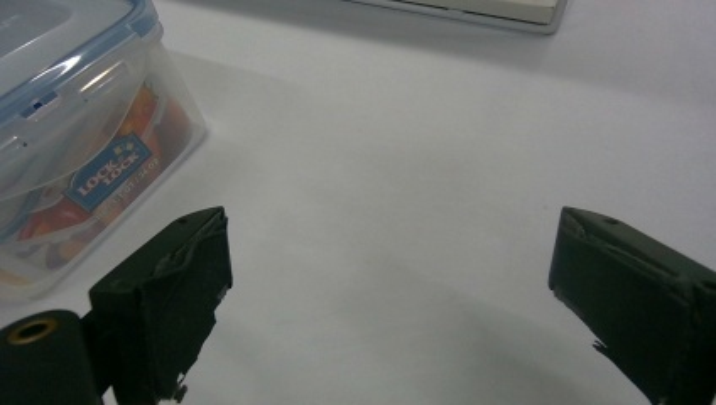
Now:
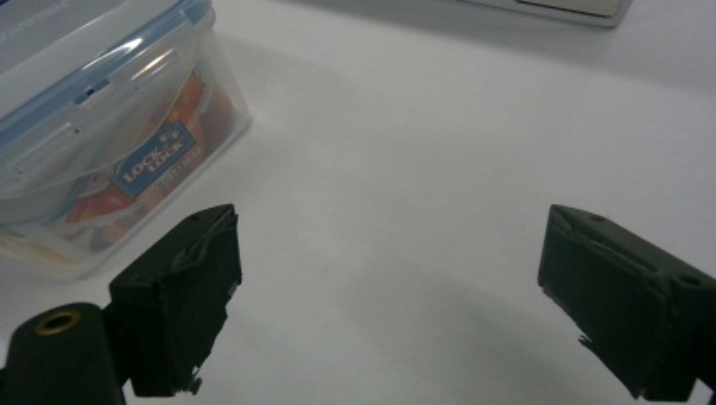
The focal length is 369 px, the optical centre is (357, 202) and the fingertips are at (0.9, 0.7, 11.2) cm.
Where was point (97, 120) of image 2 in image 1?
[46, 133]
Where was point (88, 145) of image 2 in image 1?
[38, 159]
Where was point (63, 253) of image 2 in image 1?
[16, 273]
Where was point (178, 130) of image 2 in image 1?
[132, 142]
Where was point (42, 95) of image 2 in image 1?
out of view
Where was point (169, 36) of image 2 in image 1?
[116, 49]
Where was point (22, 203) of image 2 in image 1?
out of view
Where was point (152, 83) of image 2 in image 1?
[102, 95]
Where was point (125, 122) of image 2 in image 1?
[76, 135]
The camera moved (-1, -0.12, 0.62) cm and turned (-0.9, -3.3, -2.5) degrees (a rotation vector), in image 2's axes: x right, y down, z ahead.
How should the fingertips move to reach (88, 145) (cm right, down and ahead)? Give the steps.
Same point in image 1: (38, 159)
Lens distortion: small, but there's too little parallax to triangulate reliably
Depth: about 13.2 cm
Right of the camera = (x - centre x) * depth / focal length = (88 - 357) * 13.2 / 369 = -9.6 cm
Down from the camera = (y - centre y) * depth / focal length = (145 - 202) * 13.2 / 369 = -2.0 cm
Offset = (right, down, depth) - fingertips = (-9.6, -2.0, 13.2) - (0.9, 0.7, 11.2) = (-10.5, -2.7, 2.0) cm
Between the fingers? no
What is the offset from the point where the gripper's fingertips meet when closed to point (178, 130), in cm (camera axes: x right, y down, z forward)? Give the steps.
Same point in image 1: (132, 142)
Lens distortion: small
With the camera's turn undone = (132, 142) rotated by (0.9, 3.3, 2.5) degrees = (162, 129)
Disparity in x = 162 - 178 = -16 px
Pixels from centre = 162 - 357 = -195 px
Depth = (focal length * move right - pixels from centre * move ahead) / disparity = (369 * (-1) - (-195) * 0.62) / (-16) = (-369 - (-120.9)) / (-16) = -248.1 / (-16) = 15.5 cm
Right of the camera = (x - centre x) * depth / focal length = (178 - 357) * 15.5 / 369 = -7.5 cm
Down from the camera = (y - centre y) * depth / focal length = (130 - 202) * 15.5 / 369 = -3.0 cm
Offset = (right, down, depth) - fingertips = (-7.5, -3.0, 15.5) - (0.9, 0.7, 11.2) = (-8.4, -3.7, 4.3) cm
Between the fingers? no
